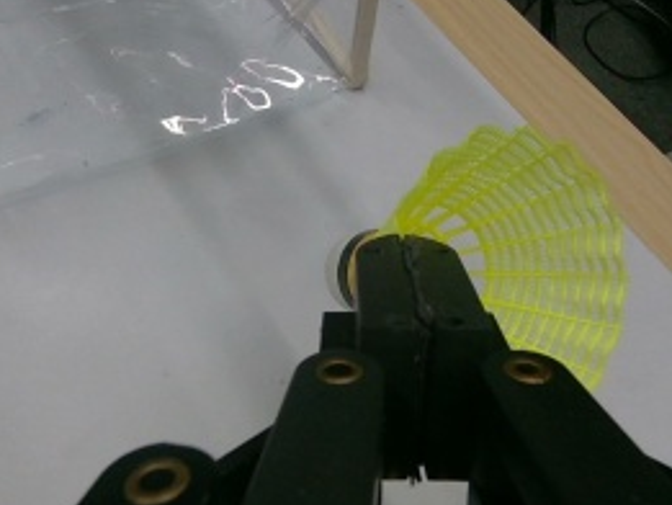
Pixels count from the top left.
the yellow shuttlecock seen at x=529, y=238 z-depth: 16cm.
front-most of pixel x=289, y=91, pixel x=374, y=276: Pixel x=374, y=276.
pixel x=341, y=168 → the yellow shuttlecock seen at x=529, y=238 length: 13cm.
distance from camera to pixel x=341, y=168: 28cm.
